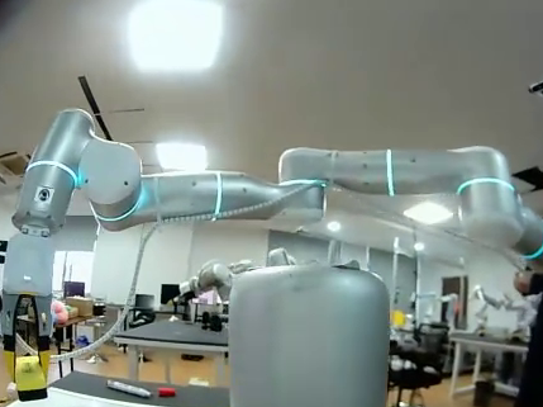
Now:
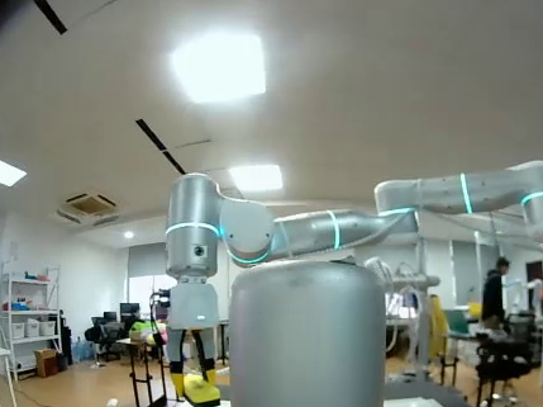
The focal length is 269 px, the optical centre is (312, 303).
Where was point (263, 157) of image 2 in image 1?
[194, 136]
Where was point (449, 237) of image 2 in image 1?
[367, 244]
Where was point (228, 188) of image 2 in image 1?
[151, 164]
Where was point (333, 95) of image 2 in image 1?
[276, 80]
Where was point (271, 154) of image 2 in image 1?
[203, 133]
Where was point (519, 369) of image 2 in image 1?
[430, 379]
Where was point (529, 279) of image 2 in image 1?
[444, 293]
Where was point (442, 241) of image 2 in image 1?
[359, 247]
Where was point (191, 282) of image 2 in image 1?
[30, 233]
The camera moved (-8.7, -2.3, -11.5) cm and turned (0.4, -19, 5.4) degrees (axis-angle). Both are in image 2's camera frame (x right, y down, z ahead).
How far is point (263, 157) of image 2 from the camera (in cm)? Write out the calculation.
Match in image 1: (194, 136)
Lens distortion: too large to triangulate
Depth: about 266.7 cm
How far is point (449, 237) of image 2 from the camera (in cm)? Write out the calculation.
Match in image 1: (367, 244)
Lens distortion: too large to triangulate
Depth: about 459.4 cm
